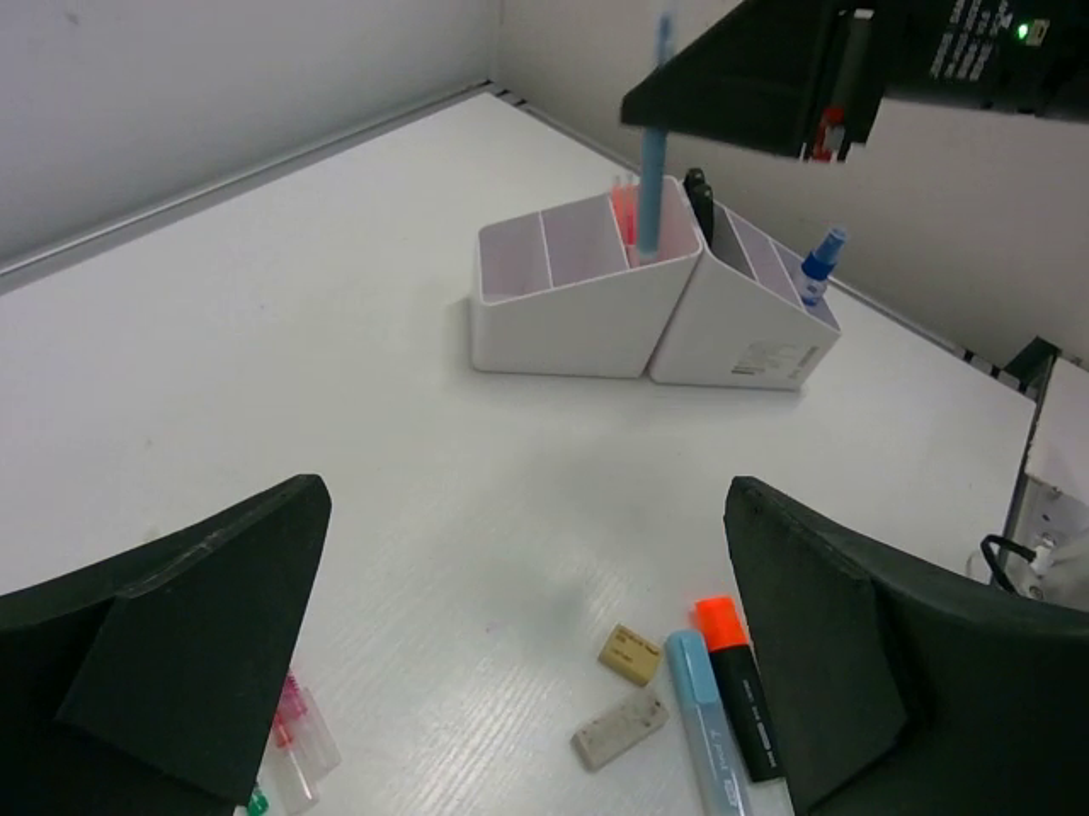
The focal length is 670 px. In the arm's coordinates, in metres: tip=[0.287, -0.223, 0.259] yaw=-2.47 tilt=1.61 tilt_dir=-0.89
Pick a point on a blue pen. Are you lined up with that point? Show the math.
Blue pen: at (717, 757)
Where the gripper would land if lowered straight down: (451, 774)
Offset right in the picture ≈ 0.143 m
Offset up in the picture ≈ 0.011 m
Picture right, in the arm's axes = (cos(yaw), sin(yaw)) = (cos(-2.47), sin(-2.47)) = (-0.783, -0.622)
Picture up, in the arm's axes = (-sin(yaw), cos(yaw)) = (0.622, -0.783)
Move = offset right × picture right + offset up × picture up = 0.143 × (-0.783, -0.622) + 0.011 × (0.622, -0.783) = (-0.105, -0.098) m
Goal = tip + move = (0.287, -0.223) + (-0.105, -0.098) = (0.182, -0.321) m
Distance to move = √((-0.105)² + (-0.098)²) = 0.144 m
Lined up (within 0.02 m)? 0.144 ≥ 0.02, so no
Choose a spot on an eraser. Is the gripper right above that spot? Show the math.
Eraser: at (630, 653)
Where the gripper would land if lowered straight down: (451, 774)
Offset right in the picture ≈ 0.098 m
Offset up in the picture ≈ 0.066 m
Picture right, in the arm's axes = (cos(yaw), sin(yaw)) = (cos(-2.47), sin(-2.47)) = (-0.783, -0.622)
Picture up, in the arm's axes = (-sin(yaw), cos(yaw)) = (0.622, -0.783)
Move = offset right × picture right + offset up × picture up = 0.098 × (-0.783, -0.622) + 0.066 × (0.622, -0.783) = (-0.036, -0.113) m
Goal = tip + move = (0.287, -0.223) + (-0.036, -0.113) = (0.251, -0.336) m
Distance to move = √((-0.036)² + (-0.113)²) = 0.119 m
Lined up (within 0.02 m)? 0.119 ≥ 0.02, so no
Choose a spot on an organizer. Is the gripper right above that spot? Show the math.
Organizer: at (562, 305)
Where the gripper would land if lowered straight down: (451, 774)
Offset right in the picture ≈ 0.047 m
Offset up in the picture ≈ 0.284 m
Picture right, in the arm's axes = (cos(yaw), sin(yaw)) = (cos(-2.47), sin(-2.47)) = (-0.783, -0.622)
Picture up, in the arm's axes = (-sin(yaw), cos(yaw)) = (0.622, -0.783)
Move = offset right × picture right + offset up × picture up = 0.047 × (-0.783, -0.622) + 0.284 × (0.622, -0.783) = (0.140, -0.252) m
Goal = tip + move = (0.287, -0.223) + (0.140, -0.252) = (0.427, -0.475) m
Distance to move = √(0.140² + (-0.252)²) = 0.288 m
Lined up (within 0.02 m)? 0.288 ≥ 0.02, so no
